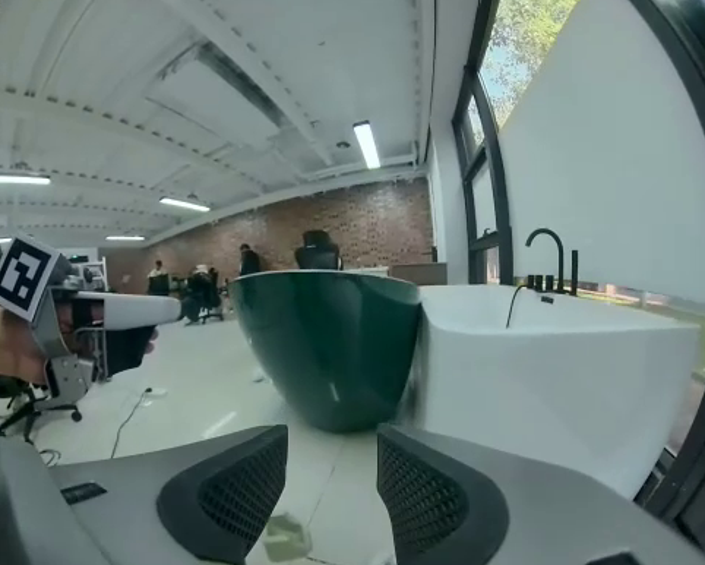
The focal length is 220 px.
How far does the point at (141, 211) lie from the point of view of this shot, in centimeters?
479.2

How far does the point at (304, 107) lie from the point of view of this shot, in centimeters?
294.5

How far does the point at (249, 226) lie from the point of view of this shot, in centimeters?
572.5

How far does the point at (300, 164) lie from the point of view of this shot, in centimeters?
456.6

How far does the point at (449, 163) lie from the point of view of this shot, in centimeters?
298.3

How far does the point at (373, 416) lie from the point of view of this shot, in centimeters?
86.2

